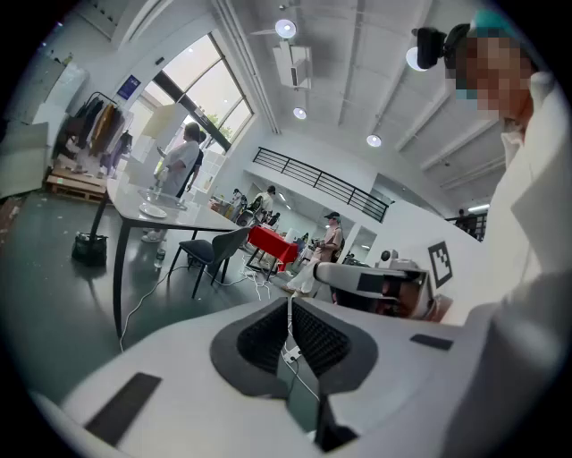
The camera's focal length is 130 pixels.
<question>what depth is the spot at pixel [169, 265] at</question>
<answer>118.0 cm</answer>
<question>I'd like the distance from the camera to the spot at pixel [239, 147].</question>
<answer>447.8 cm</answer>
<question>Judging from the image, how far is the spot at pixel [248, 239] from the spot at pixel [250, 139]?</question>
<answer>472.9 cm</answer>
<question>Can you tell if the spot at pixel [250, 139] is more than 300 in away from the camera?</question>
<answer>no</answer>
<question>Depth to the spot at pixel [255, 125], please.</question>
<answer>455.0 cm</answer>
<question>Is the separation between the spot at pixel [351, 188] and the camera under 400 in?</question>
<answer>yes</answer>
